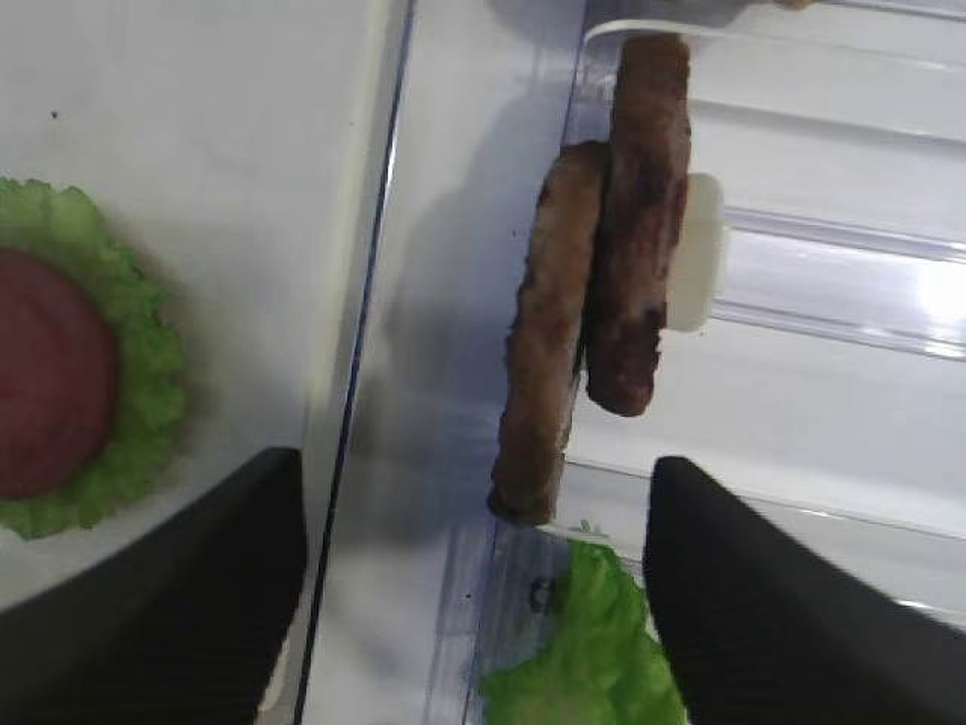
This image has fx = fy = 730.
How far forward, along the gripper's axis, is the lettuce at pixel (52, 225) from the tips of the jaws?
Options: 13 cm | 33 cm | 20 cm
13 cm
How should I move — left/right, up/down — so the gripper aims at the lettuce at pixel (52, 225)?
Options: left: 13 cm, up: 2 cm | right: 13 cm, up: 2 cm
left: 13 cm, up: 2 cm
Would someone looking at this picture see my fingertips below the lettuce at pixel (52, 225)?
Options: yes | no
yes
